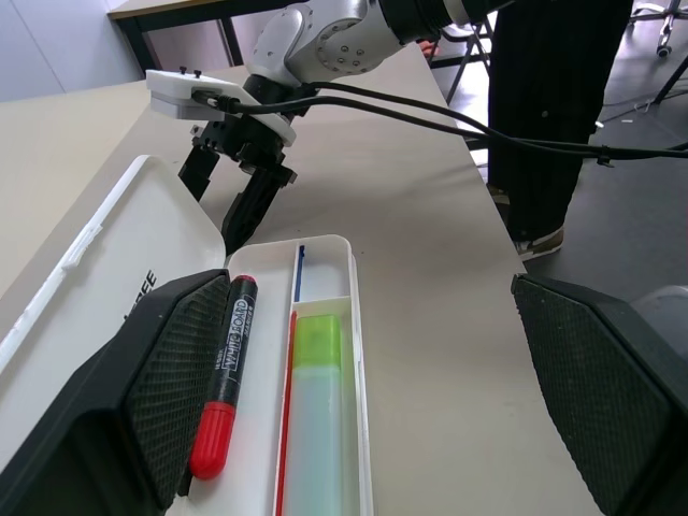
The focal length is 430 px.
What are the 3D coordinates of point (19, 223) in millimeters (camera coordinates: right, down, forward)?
(-310, -36, 402)

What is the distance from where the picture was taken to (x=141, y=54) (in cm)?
125.3

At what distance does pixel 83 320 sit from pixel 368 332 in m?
0.142

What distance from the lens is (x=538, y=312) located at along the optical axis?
0.091 meters

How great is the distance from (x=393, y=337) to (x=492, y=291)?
66 millimetres

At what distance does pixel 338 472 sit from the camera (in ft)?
0.599

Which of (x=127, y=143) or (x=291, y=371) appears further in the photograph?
(x=127, y=143)

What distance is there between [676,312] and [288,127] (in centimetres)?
33.8

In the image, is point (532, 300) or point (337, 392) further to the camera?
point (337, 392)

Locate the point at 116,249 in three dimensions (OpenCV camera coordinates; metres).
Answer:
(-0.108, -0.005, 0.201)

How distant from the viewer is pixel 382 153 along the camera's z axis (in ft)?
1.285

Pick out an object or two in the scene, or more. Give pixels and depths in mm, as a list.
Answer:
- green marker (317, 415): 201 mm
- red marker (219, 398): 207 mm

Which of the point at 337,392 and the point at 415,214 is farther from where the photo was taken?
the point at 415,214

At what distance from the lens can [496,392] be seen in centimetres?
20.2

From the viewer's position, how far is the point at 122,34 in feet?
3.941

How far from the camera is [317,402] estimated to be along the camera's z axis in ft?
0.669

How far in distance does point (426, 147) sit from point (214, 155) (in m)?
0.187

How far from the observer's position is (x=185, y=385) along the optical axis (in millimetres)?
74
